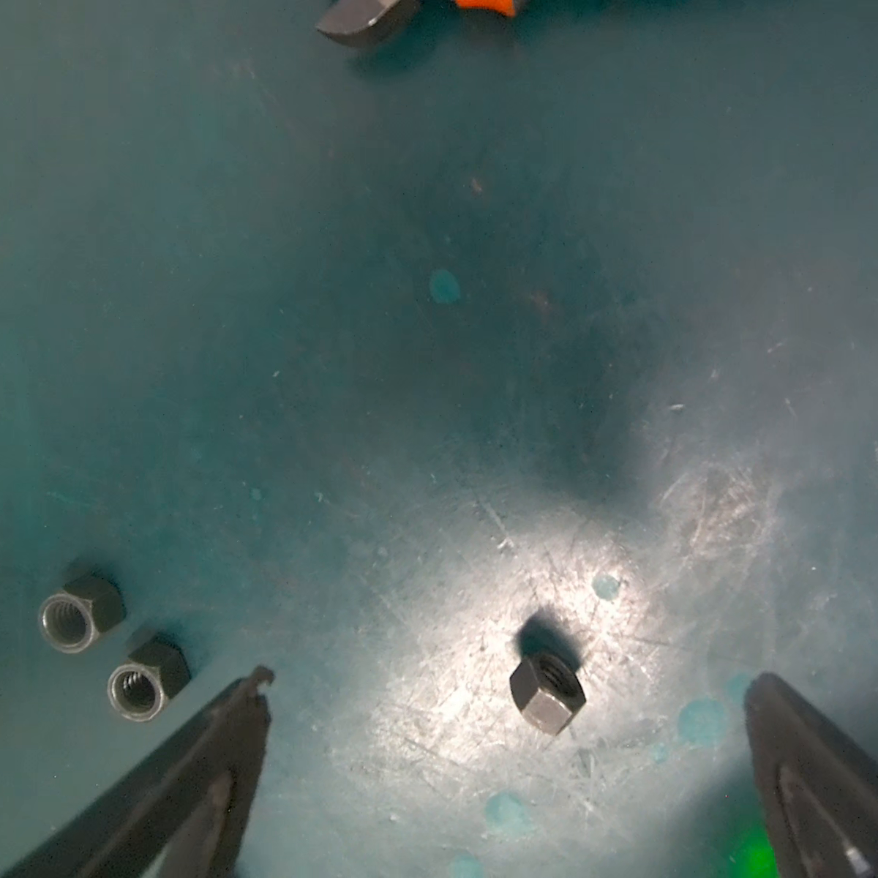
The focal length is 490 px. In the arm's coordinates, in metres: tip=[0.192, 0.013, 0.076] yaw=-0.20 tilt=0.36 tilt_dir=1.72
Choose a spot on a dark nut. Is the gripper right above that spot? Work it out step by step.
Dark nut: pixel (549, 696)
Where the gripper would land: (526, 560)
Gap right in the image ≈ 0.007 m
Gap up in the image ≈ -0.030 m
Image right, in the arm's axes = (cos(yaw), sin(yaw)) = (cos(-0.20), sin(-0.20)) = (0.980, -0.199)
Image up, in the arm's axes = (-sin(yaw), cos(yaw)) = (0.199, 0.980)
Move = gap right * image right + gap up * image up = 0.007 * (0.980, -0.199) + (-0.030) * (0.199, 0.980) = (0.001, -0.031) m
New position = tip + move = (0.192, 0.013) + (0.001, -0.031) = (0.193, -0.018) m
Length of the move = sqrt(0.001^2 + (-0.031)^2) = 0.031 m
Lined up (within 0.02 m)? 0.031 >= 0.02, so no
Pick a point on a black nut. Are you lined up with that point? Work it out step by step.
Black nut: pixel (148, 678)
Where the gripper would land: (526, 560)
Gap right in the image ≈ -0.136 m
Gap up in the image ≈ -0.044 m
Image right, in the arm's axes = (cos(yaw), sin(yaw)) = (cos(-0.20), sin(-0.20)) = (0.980, -0.199)
Image up, in the arm's axes = (-sin(yaw), cos(yaw)) = (0.199, 0.980)
Move = gap right * image right + gap up * image up = -0.136 * (0.980, -0.199) + (-0.044) * (0.199, 0.980) = (-0.142, -0.016) m
New position = tip + move = (0.192, 0.013) + (-0.142, -0.016) = (0.050, -0.003) m
Length of the move = sqrt((-0.142)^2 + (-0.016)^2) = 0.143 m
Lined up (within 0.02 m)? 0.143 >= 0.02, so no
